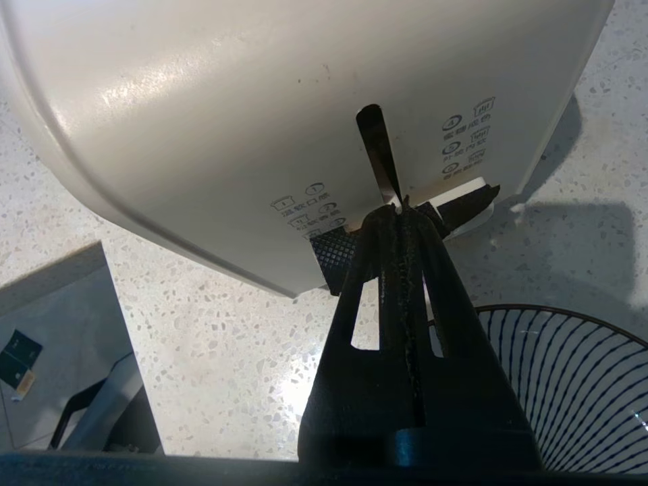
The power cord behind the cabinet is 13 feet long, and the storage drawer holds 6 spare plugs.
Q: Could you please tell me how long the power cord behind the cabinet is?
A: 13 feet
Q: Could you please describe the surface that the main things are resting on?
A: They are resting on a pale, speckled stone-like surface.
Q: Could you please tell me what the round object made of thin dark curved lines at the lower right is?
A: A wire basket
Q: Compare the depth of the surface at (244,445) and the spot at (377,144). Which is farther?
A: surface at (244,445)
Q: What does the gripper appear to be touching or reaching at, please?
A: The lower front of a white appliance
